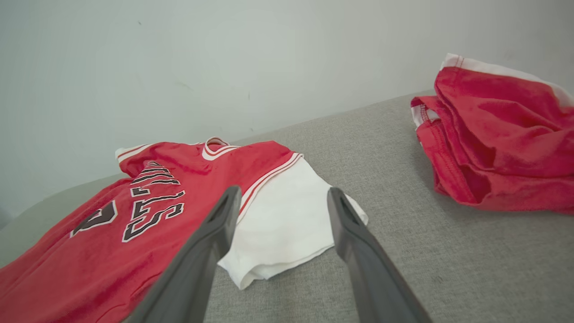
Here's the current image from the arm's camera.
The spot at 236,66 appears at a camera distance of 56.8 centimeters.
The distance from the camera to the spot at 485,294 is 13.0 centimeters.
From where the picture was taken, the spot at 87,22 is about 50.8 centimeters away.
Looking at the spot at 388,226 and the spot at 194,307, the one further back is the spot at 388,226.
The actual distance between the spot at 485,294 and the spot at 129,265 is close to 26.7 centimeters.
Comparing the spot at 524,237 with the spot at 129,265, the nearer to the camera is the spot at 524,237.
